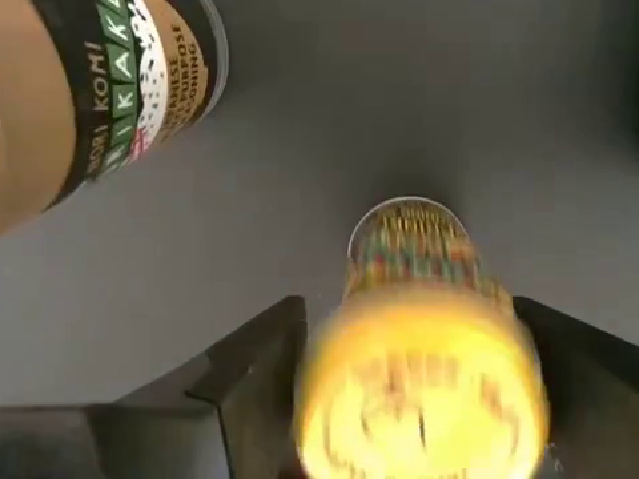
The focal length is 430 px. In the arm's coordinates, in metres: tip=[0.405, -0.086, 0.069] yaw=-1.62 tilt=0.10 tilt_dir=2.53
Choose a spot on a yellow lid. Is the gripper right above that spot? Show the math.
Yellow lid: pixel (421, 406)
Going straight down, the gripper lands at: (406, 314)
Offset right in the picture: about 0.001 m
Offset up in the picture: about 0.008 m (as if seen from straight overhead; perspective puts the point's pixel below the landing spot)
Picture right, in the arm's axes = (cos(yaw), sin(yaw)) = (cos(-1.62), sin(-1.62)) = (-0.049, -0.999)
Picture up, in the arm's axes = (-sin(yaw), cos(yaw)) = (0.999, -0.049)
Move = offset right * picture right + offset up * picture up = 0.001 * (-0.049, -0.999) + 0.008 * (0.999, -0.049) = (0.008, -0.001) m
Target = tip + move = (0.405, -0.086) + (0.008, -0.001) = (0.413, -0.087) m
Distance to move = sqrt(0.008^2 + (-0.001)^2) = 0.008 m
Lined up (within 0.02 m)? 0.008 < 0.02, so yes
